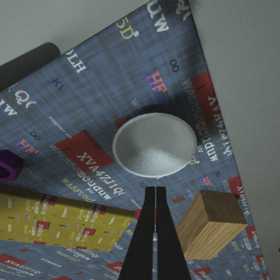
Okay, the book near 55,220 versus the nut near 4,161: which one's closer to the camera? nut
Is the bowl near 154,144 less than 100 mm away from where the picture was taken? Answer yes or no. No.
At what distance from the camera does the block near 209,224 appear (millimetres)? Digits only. 228
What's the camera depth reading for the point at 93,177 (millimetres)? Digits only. 245
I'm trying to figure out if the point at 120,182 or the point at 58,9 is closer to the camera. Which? point at 120,182
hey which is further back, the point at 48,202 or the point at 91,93 point at 48,202
